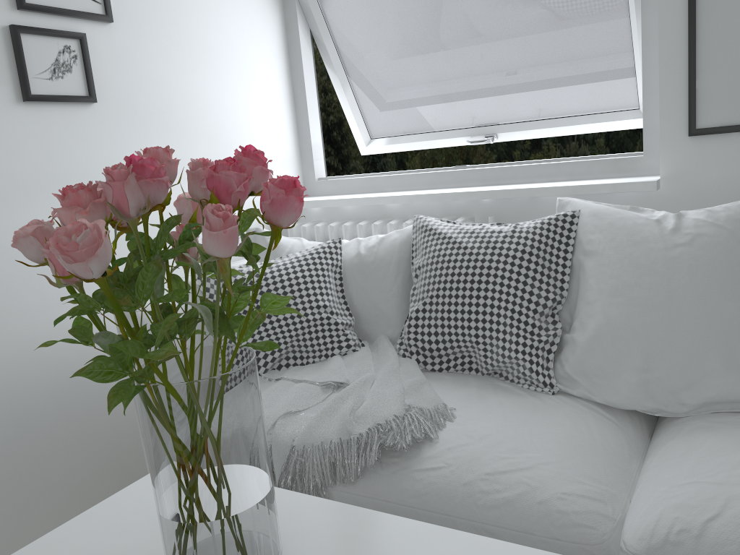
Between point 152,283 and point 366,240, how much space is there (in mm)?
1371

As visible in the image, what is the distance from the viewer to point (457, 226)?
1.90m

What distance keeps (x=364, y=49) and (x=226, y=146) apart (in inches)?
29.8

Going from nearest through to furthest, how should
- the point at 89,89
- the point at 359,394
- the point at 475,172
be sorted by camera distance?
the point at 359,394 → the point at 89,89 → the point at 475,172

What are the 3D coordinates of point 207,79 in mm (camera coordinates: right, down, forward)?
(-575, -703, 2272)

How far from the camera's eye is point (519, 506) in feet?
3.98

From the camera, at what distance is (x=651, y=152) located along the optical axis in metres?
2.04

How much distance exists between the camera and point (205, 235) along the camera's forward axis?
0.69 meters

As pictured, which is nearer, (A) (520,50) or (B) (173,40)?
(B) (173,40)

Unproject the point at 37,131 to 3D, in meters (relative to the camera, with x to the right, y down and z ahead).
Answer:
(-0.90, -0.40, 1.74)

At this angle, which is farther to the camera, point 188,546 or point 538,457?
point 538,457

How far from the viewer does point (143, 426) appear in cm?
84

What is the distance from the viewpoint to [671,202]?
192 cm

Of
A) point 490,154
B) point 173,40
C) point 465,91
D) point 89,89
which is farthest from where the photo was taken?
point 490,154

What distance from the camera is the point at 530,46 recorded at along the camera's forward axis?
239 cm

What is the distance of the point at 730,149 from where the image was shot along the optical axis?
5.94 ft

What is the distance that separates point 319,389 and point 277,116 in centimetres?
135

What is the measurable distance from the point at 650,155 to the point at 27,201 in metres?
1.85

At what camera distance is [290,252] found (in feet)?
6.60

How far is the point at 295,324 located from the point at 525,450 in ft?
2.54

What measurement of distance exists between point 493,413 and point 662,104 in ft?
3.53

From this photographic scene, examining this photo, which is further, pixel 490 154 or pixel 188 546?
pixel 490 154

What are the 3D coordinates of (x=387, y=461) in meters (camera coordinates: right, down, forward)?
(0.04, 0.40, 1.39)
